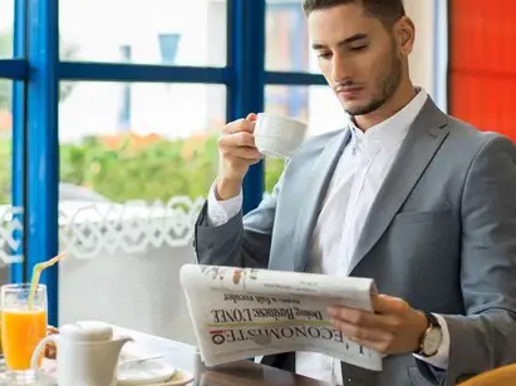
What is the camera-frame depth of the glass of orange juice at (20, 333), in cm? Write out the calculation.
Edges: (23, 283), (23, 383)
Real span across the view ≈ 15.9 cm
Apparent span = 383 − 283 = 100 px
Focal length ≈ 1140 px
Depth = focal length × real span / apparent span = 1140 × 15.9 / 100 = 181.3 cm
